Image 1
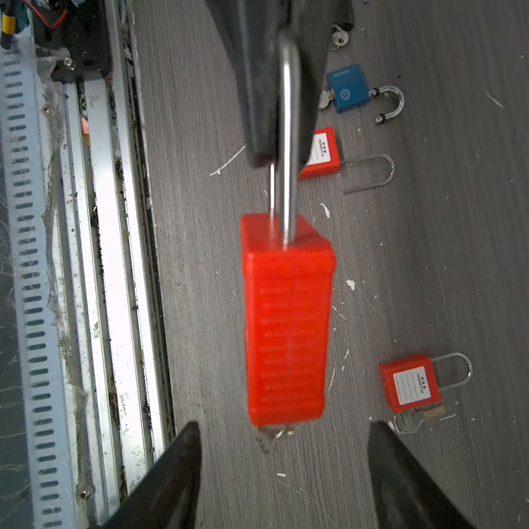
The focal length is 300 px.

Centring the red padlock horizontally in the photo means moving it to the left.
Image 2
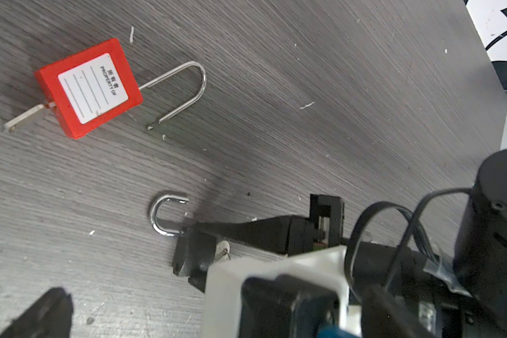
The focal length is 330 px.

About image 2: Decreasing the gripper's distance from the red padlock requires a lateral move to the left.
